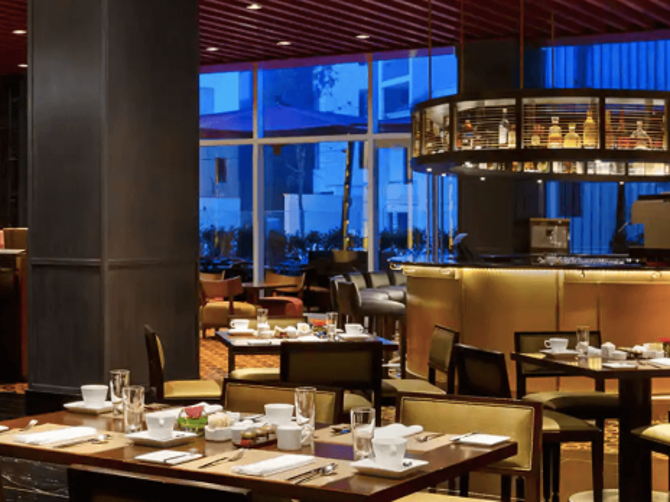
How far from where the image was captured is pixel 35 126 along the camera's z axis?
881 cm

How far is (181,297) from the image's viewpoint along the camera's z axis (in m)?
9.11

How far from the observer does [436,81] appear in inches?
589

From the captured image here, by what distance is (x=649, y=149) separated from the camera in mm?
8807

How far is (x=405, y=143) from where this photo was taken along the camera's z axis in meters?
15.4

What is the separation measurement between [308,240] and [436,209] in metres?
2.26

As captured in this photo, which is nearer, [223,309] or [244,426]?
[244,426]

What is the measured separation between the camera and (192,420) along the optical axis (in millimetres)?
3765

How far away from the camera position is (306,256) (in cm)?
1634

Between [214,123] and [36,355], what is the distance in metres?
8.44

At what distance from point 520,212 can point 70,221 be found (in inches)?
250

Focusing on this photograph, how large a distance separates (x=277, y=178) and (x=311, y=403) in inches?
508

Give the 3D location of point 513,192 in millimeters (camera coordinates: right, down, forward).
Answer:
(2137, -701, 13300)

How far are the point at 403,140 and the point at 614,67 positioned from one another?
3111 mm

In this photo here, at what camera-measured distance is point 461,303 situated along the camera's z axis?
9054 mm

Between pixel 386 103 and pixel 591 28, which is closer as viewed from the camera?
pixel 591 28

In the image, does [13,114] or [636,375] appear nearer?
[636,375]

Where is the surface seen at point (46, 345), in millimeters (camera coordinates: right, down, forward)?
(-2245, 738, 8789)

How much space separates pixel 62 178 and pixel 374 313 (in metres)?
3.02

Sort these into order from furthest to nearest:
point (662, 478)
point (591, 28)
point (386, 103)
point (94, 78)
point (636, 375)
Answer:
point (386, 103) > point (591, 28) > point (94, 78) > point (662, 478) > point (636, 375)

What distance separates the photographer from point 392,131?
15.4m

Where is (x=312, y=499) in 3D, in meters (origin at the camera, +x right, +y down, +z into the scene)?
(-0.06, 0.66, 2.95)

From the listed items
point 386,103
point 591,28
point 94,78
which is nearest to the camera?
point 94,78
